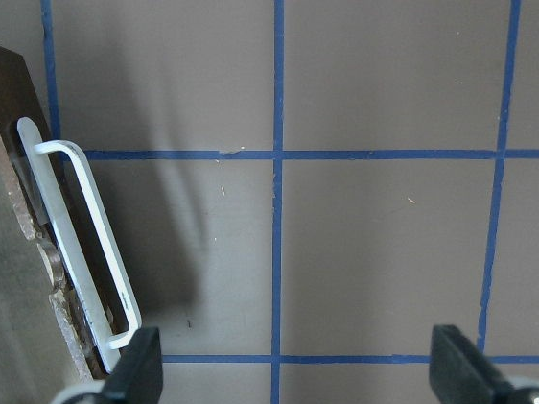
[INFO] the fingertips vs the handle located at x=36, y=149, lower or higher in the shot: Lower.
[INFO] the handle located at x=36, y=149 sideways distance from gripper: 178mm to the left.
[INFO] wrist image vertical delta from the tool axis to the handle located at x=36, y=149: 60mm up.
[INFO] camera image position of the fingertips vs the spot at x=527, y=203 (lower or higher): Lower.
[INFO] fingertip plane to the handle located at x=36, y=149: 175mm.
